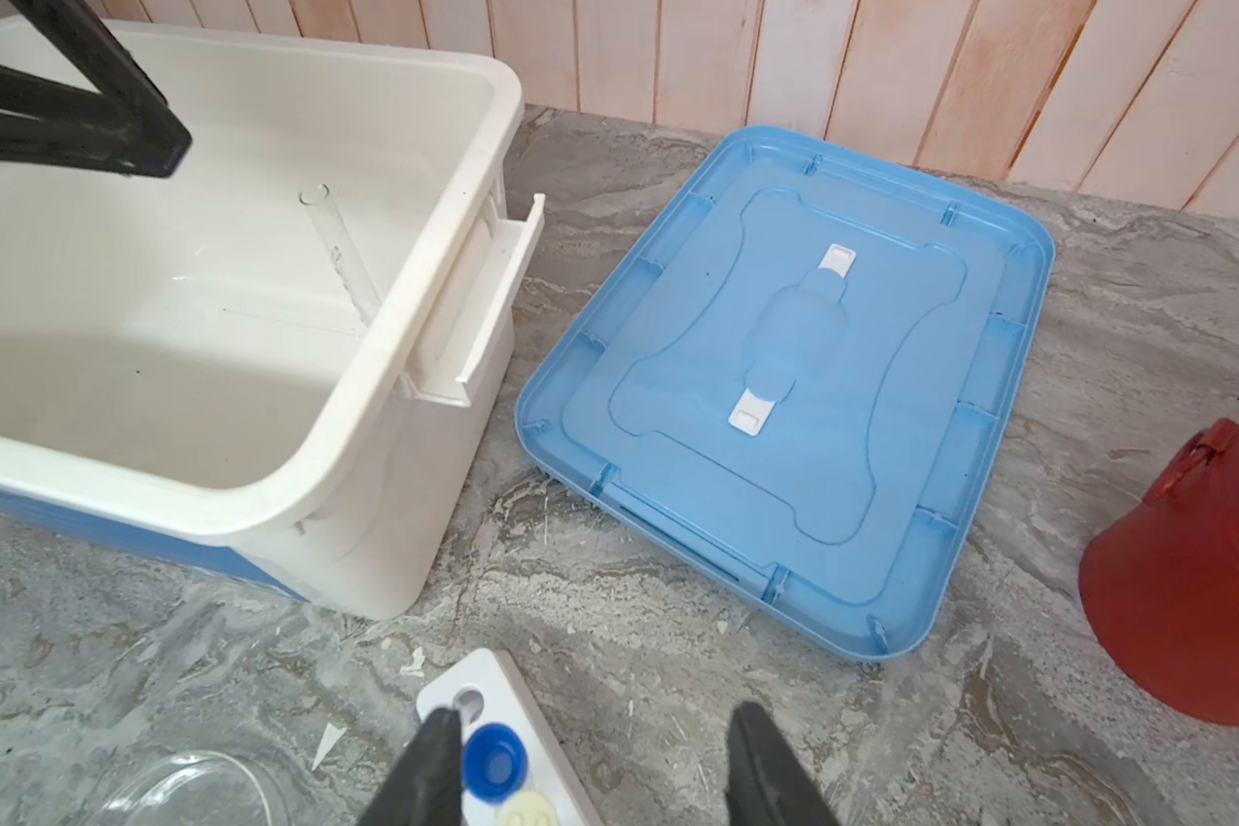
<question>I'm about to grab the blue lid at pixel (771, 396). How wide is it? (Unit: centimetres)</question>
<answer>About 25.3cm</answer>
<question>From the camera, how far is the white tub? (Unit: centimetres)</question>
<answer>About 44.7cm</answer>
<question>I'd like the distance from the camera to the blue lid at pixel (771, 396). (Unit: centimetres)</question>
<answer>About 39.5cm</answer>
